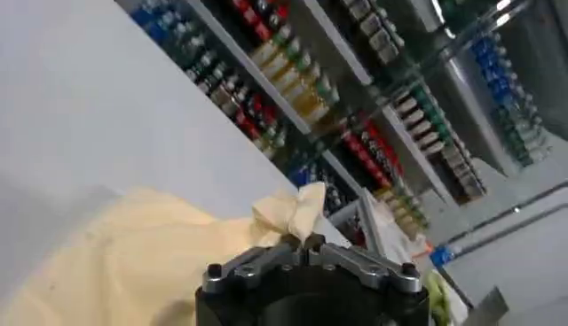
How far is the spot at <370, 223> to the spot at <310, 152> in m? Roughly is fine. Leave out the unit. Answer: 0.4
Calculate the distance from the spot at <124, 65> to the spot at <526, 313>. Give it in m. Roughly is fine. Leave out the unit. Answer: 3.7
Please estimate how far the spot at <196, 18> lies from the spot at <407, 55>. Give it in m. Roughly is fine. Leave out the unit. Answer: 1.0
Which is nearer in depth, the spot at <310, 152> or the spot at <526, 313>? Answer: spot at <310, 152>
Could you estimate how far the spot at <407, 55> is from the camera in m? Roughly is fine. Leave out the unit. Answer: 1.3
